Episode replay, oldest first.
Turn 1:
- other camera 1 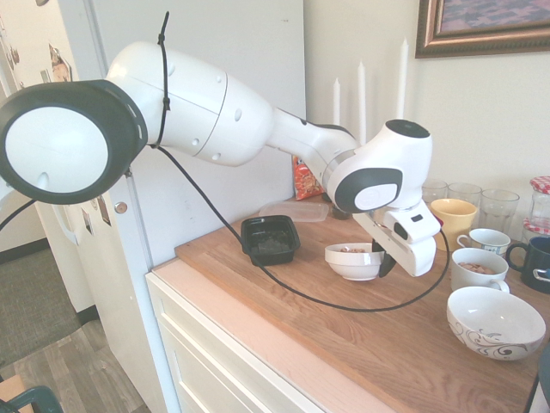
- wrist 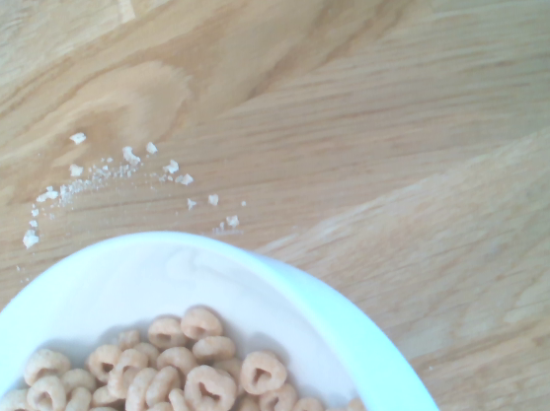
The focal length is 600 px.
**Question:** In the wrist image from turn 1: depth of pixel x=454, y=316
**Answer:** 18.7 centimetres

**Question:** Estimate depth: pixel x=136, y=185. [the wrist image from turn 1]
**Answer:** 21.8 centimetres

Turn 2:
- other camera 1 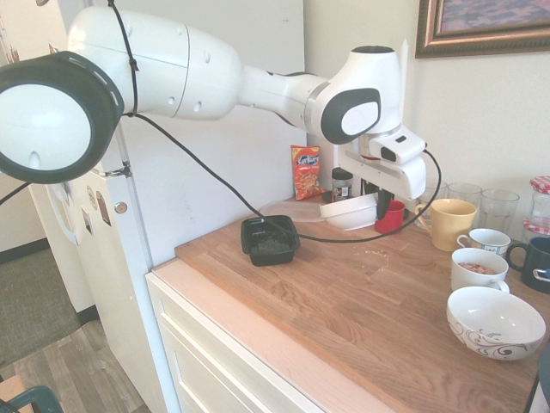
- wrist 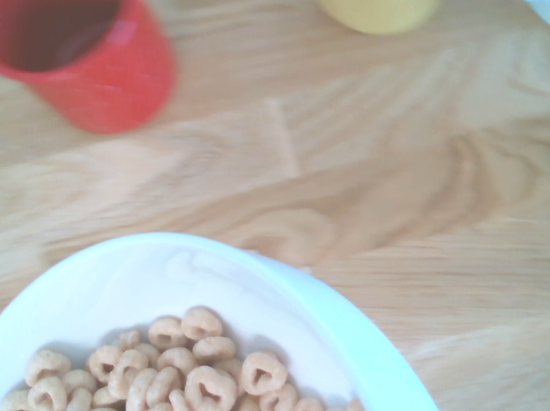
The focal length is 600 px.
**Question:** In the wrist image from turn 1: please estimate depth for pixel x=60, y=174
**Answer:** 22.6 centimetres

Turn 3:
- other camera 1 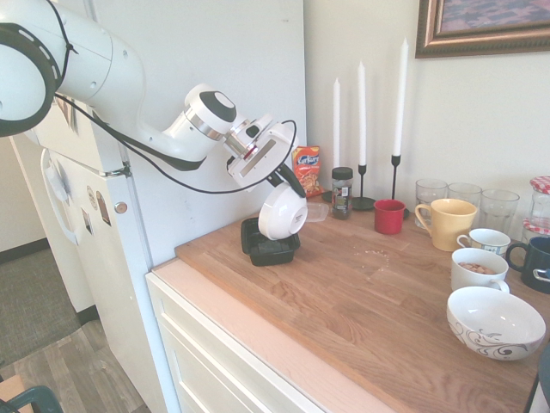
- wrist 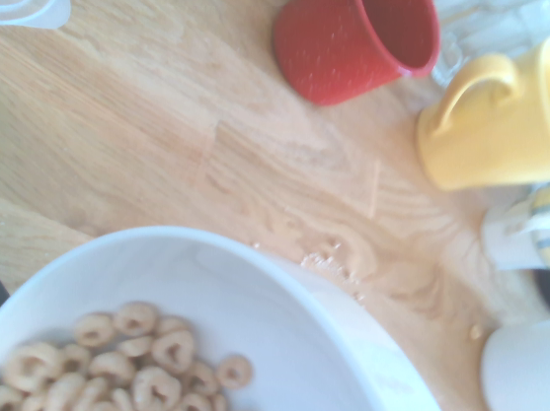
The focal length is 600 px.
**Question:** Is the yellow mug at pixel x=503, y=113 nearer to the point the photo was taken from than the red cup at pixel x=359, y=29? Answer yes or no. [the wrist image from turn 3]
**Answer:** no

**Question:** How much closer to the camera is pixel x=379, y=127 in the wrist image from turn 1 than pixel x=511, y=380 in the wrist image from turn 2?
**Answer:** 8.9 centimetres

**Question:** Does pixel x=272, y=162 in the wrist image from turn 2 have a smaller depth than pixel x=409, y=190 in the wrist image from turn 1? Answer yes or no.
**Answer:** no

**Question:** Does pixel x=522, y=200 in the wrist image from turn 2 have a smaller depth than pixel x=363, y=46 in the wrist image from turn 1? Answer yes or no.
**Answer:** no

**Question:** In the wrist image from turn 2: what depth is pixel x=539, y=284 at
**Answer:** 30.0 centimetres

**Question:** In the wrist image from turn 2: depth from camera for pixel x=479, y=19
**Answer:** 33.8 centimetres

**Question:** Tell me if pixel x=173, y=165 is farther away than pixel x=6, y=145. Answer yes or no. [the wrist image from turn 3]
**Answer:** yes

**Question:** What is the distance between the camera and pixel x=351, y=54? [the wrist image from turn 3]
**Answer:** 35.4 centimetres

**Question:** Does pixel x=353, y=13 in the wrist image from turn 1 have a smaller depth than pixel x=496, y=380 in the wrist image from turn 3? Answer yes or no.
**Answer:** yes

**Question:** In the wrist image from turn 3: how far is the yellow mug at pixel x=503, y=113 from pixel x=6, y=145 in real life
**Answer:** 32.6 centimetres

